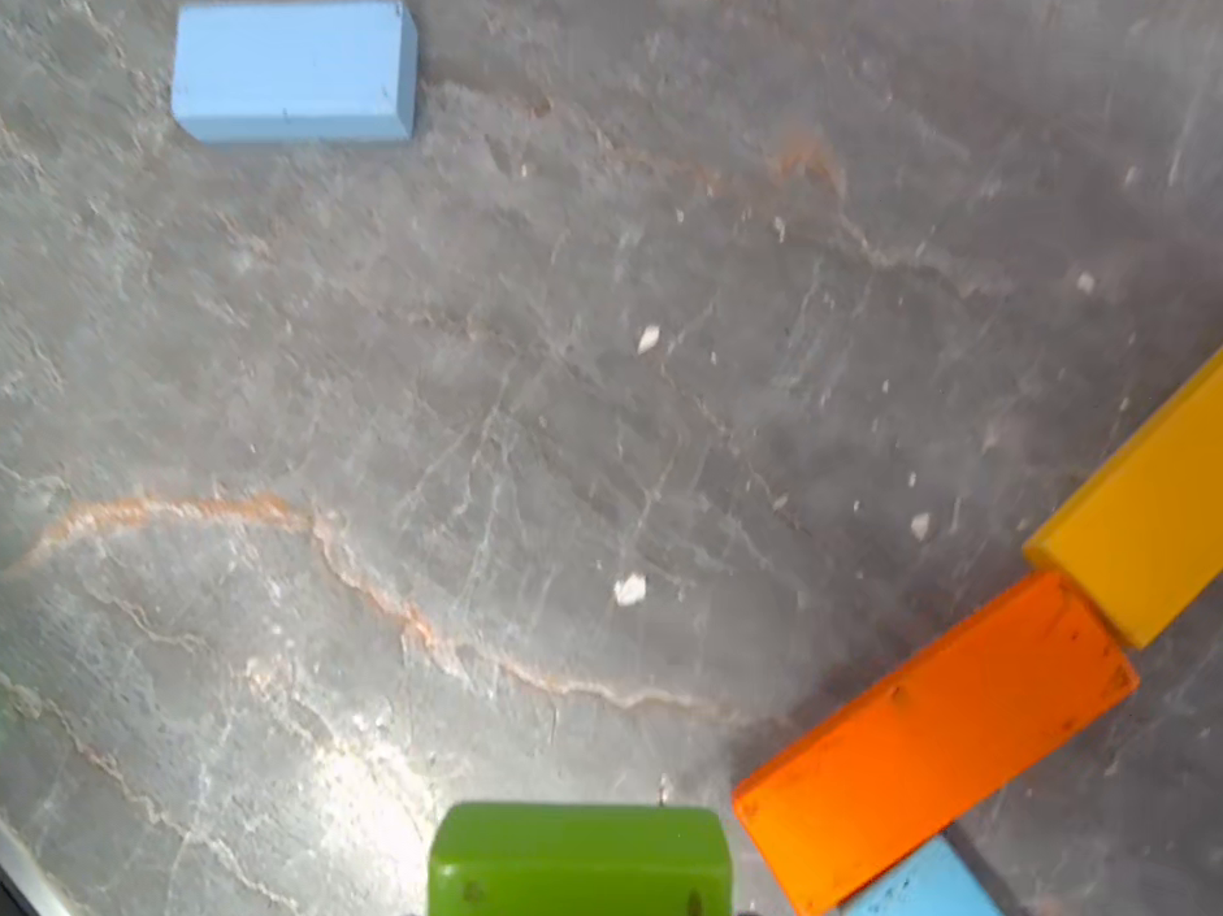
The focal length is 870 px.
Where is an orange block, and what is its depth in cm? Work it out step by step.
Pixel: (1024, 672)
Edges: (767, 860), (1102, 618)
Size in pixels = √((1102 − 767)² + (860 − 618)²) = 413 px
Physical size ≈ 9.0 cm
Distance = focal length × physical size / size in pixels = 870 × 9.0 / 413 = 19.0 cm
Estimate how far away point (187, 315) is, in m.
0.24
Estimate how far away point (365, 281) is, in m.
0.23
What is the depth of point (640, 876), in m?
0.08
